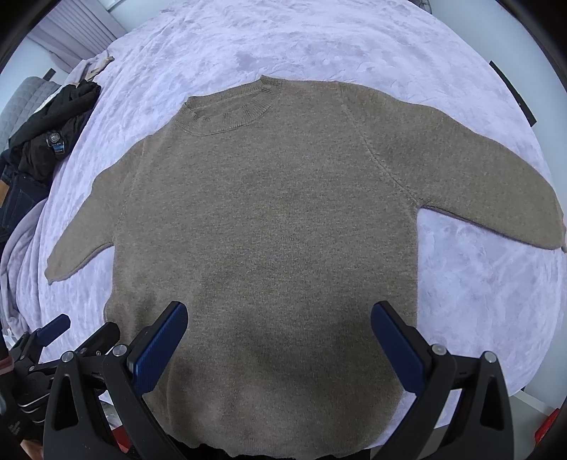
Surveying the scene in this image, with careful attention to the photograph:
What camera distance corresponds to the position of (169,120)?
28.0 cm

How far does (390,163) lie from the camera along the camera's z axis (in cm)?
19.7

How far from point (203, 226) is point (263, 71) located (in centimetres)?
24.3

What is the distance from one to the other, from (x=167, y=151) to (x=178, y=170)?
0.05 meters

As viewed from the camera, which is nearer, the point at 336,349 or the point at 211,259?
the point at 336,349

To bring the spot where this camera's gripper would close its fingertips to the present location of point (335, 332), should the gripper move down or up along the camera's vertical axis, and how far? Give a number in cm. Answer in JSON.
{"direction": "down", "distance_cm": 4.7}

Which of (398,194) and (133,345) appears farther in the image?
(398,194)

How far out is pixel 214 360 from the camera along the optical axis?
0.20 metres

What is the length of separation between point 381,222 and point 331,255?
58 millimetres

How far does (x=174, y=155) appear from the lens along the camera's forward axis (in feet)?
0.86

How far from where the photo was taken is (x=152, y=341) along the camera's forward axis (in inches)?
2.92

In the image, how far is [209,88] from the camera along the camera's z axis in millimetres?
271

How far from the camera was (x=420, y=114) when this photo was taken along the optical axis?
19.3 centimetres

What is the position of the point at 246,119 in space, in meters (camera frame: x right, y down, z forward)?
(-0.041, -0.154, 0.244)

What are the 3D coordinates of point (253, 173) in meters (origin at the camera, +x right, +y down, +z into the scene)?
(-0.028, -0.073, 0.229)

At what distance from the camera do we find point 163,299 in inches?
8.87

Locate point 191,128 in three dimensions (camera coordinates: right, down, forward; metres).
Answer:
(-0.125, -0.159, 0.263)

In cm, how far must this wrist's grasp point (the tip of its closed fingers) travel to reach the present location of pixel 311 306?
6.9

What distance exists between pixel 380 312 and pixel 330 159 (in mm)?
167

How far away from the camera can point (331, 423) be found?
160mm

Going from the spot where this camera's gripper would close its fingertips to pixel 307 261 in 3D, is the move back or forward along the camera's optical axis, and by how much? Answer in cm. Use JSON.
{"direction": "forward", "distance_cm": 6.9}

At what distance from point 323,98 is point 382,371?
309mm

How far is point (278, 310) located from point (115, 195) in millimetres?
318

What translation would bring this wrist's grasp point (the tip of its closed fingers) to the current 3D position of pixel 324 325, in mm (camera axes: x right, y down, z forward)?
(40, 40, 53)

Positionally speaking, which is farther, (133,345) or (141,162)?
(141,162)

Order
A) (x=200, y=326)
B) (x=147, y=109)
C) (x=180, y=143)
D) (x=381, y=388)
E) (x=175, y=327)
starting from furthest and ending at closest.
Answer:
(x=147, y=109)
(x=180, y=143)
(x=200, y=326)
(x=381, y=388)
(x=175, y=327)

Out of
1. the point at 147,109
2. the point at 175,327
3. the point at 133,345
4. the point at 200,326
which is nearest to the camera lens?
the point at 133,345
